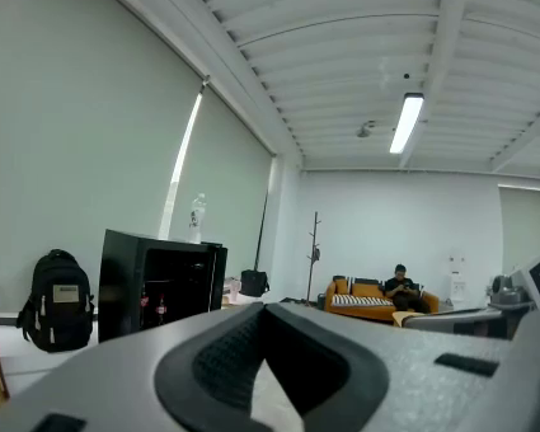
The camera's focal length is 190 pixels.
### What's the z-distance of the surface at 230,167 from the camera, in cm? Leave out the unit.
221.6

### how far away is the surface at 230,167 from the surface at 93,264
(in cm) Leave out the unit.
170.2

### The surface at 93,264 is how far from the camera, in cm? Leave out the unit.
90.4

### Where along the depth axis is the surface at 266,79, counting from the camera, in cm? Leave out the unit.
202.7

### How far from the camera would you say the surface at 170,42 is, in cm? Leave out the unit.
115.4

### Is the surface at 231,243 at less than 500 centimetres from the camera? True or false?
True

